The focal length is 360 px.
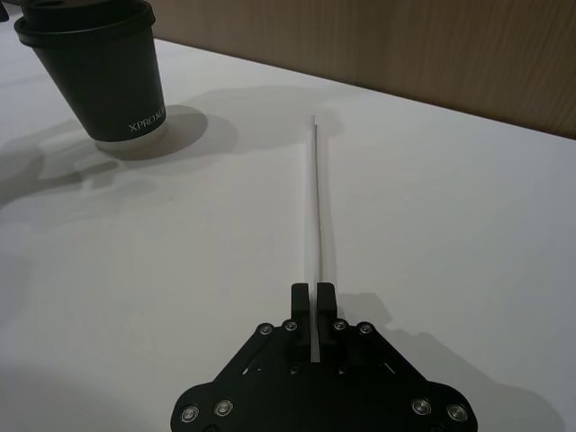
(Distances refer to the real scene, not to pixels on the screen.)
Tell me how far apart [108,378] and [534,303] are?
205 millimetres

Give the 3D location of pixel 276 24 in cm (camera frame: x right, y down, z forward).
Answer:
(-1.4, -20.6, 37.8)

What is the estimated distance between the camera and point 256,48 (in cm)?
41.2

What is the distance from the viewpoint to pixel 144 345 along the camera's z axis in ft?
0.55

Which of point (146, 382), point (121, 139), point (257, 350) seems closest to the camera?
point (257, 350)

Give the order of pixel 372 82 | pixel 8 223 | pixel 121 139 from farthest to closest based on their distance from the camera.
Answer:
pixel 372 82, pixel 121 139, pixel 8 223

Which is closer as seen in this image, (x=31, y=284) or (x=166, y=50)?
(x=31, y=284)

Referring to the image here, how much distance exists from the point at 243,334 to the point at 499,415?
112 mm

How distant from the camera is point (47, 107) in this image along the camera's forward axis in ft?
1.16

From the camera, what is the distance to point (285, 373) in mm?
113

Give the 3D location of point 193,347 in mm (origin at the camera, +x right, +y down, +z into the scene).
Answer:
(-45, 62, 165)

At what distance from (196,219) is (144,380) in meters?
0.10

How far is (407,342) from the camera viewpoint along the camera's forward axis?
0.534 feet

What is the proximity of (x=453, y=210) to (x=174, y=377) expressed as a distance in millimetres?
185

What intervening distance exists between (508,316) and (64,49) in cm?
29.5

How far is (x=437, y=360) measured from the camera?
15.6 cm

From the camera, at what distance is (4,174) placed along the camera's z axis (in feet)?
0.89

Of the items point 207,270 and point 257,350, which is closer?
point 257,350

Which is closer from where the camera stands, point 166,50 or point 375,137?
point 375,137

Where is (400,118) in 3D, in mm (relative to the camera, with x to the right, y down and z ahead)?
(97, -86, 308)

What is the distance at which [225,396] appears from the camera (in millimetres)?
106

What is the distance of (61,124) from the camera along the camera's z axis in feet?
1.07

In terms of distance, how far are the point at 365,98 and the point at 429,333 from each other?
0.24 metres
